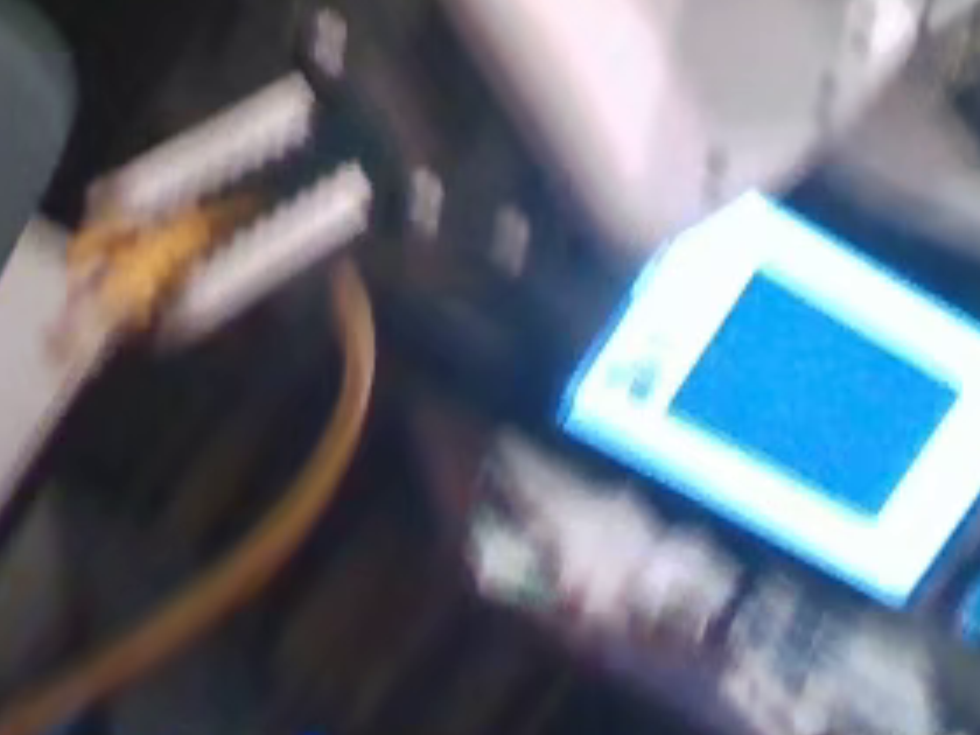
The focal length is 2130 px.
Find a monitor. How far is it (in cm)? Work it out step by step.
Position in the image: (775, 376)
Edges: (730, 520), (879, 267)
Span in the image = √((879 - 730)² + (520 - 267)²) = 294 px
Real span ≈ 30.1 cm
Depth = focal length · real span / span in the image = 2130 · 30.1 / 294 = 218.1 cm
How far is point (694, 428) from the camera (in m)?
2.179
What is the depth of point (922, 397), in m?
2.189
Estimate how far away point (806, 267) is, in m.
2.139
